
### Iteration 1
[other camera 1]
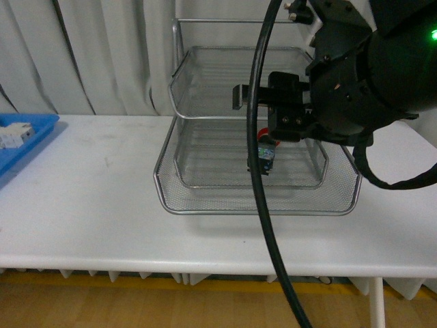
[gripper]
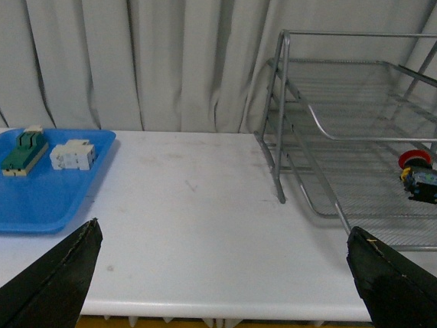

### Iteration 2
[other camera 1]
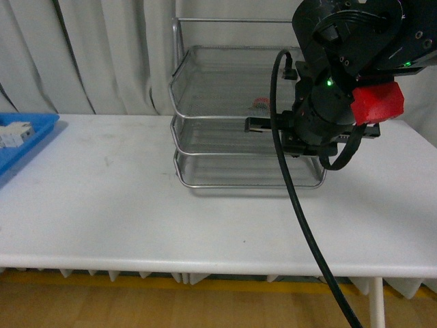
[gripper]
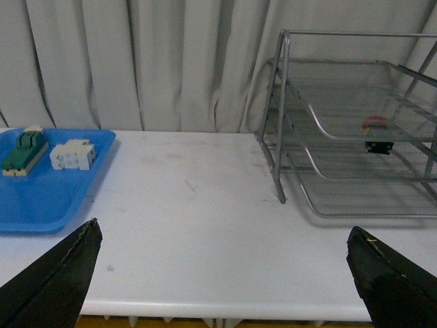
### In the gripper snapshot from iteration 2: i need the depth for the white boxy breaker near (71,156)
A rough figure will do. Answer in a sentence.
Looking through the camera, the white boxy breaker near (71,156) is about 60 cm away.

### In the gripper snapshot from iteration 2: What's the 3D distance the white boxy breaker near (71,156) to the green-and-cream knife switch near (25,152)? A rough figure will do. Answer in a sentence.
The 3D distance between the white boxy breaker near (71,156) and the green-and-cream knife switch near (25,152) comes to 10 cm.

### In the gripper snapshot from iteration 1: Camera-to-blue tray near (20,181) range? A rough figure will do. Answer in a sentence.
By my estimate, the blue tray near (20,181) is 57 cm from the camera.

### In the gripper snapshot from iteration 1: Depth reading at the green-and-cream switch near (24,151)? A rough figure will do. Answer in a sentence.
The distance between the lens and the green-and-cream switch near (24,151) is 62 cm.

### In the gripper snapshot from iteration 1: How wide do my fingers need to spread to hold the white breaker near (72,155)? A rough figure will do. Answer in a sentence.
Edge to edge, the white breaker near (72,155) spans 9 cm.

